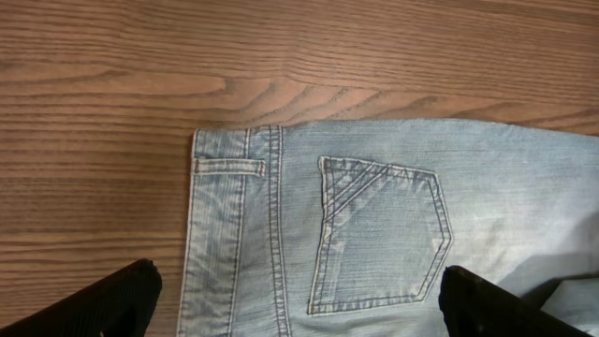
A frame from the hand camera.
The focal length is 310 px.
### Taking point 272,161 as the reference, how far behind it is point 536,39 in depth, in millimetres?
Around 44 mm deeper.

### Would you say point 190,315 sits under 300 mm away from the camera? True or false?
true

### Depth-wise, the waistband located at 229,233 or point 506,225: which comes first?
The waistband located at 229,233 is closer to the camera.

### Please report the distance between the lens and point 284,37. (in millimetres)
Close to 249 mm.

